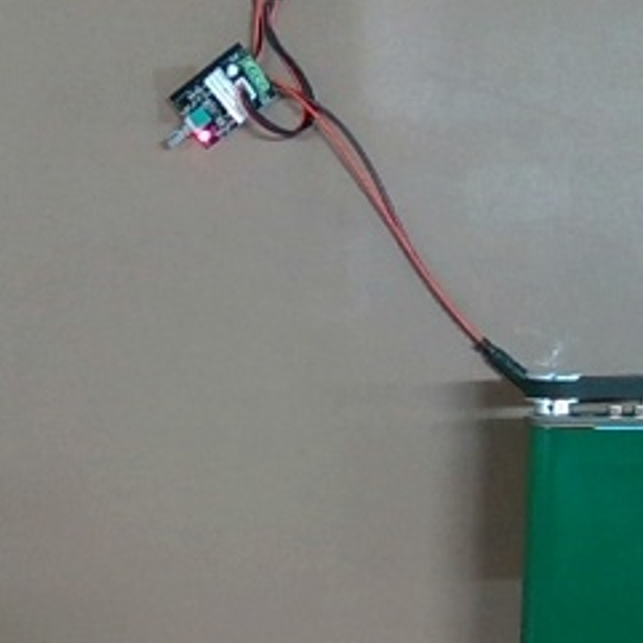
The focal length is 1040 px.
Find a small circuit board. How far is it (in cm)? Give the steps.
Pixel: (230, 89)
Edges: (166, 140), (260, 69)
Size in the image = √((260 - 166)² + (140 - 69)²) = 118 px
Actual size ≈ 6.4 cm
Distance = focal length × actual size / size in the image = 1040 × 6.4 / 118 = 56.4 cm
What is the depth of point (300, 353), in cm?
59.4
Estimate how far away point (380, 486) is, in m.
0.605
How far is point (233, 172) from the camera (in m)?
0.580
